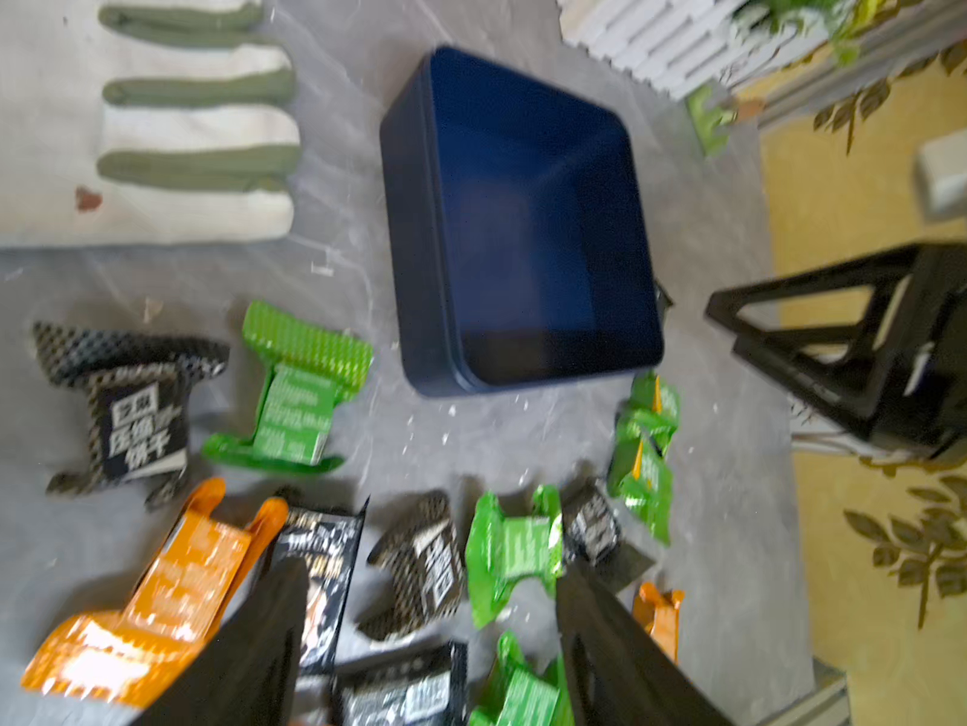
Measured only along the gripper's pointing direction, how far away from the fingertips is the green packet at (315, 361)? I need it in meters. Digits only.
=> 0.134
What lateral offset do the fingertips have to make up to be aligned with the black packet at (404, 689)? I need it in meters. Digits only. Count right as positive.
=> -0.011
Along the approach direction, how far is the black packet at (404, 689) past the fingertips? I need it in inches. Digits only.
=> 2.0
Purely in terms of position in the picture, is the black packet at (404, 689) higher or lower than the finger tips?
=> lower
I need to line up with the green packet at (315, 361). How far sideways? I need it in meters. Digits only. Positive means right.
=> -0.060
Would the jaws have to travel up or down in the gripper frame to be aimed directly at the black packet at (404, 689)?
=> down
